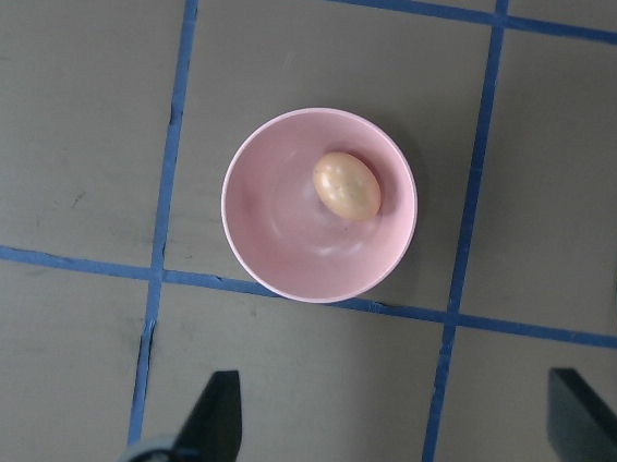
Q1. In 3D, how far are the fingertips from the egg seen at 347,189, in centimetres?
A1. 22.7 cm

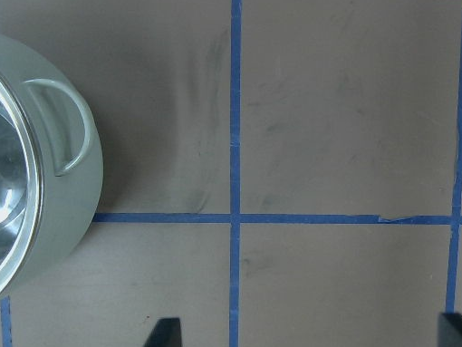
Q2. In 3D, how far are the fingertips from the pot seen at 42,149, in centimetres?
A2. 23.7 cm

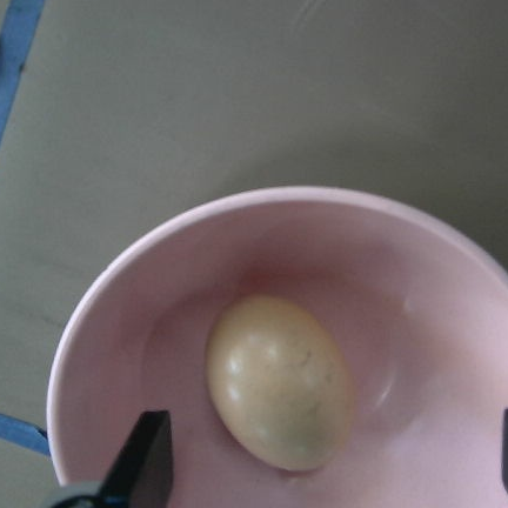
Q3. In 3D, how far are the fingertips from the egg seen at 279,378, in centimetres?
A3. 2.1 cm

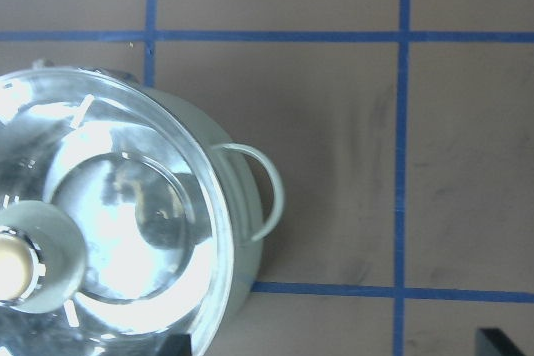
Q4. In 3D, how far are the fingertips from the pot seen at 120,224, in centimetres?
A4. 27.7 cm

